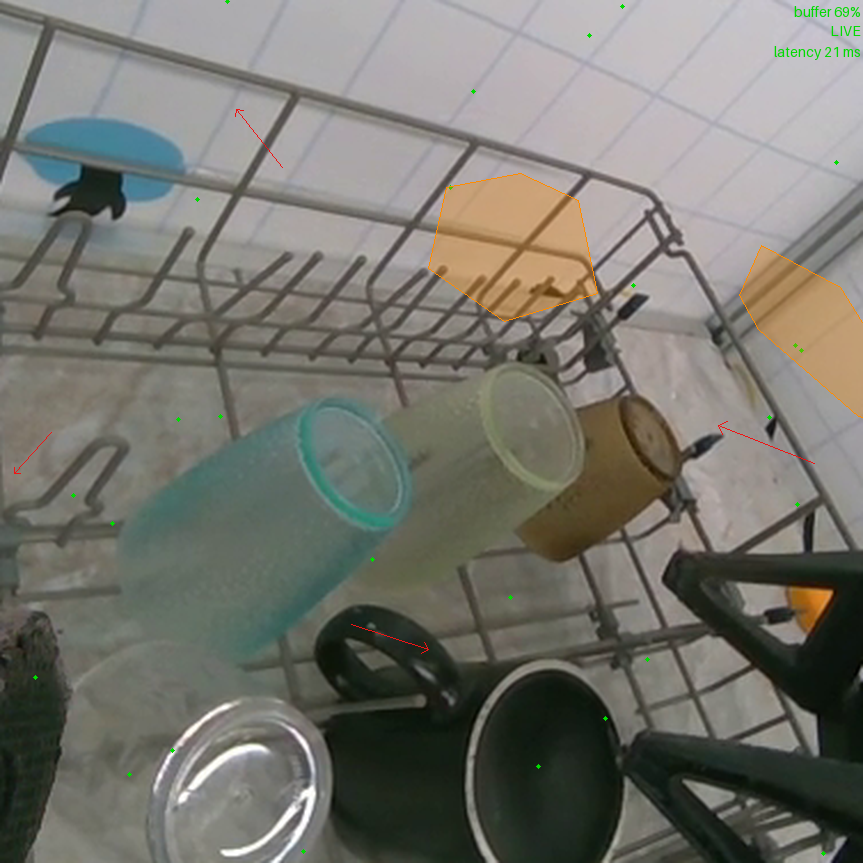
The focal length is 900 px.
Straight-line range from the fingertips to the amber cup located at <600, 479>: 35.3 centimeters.
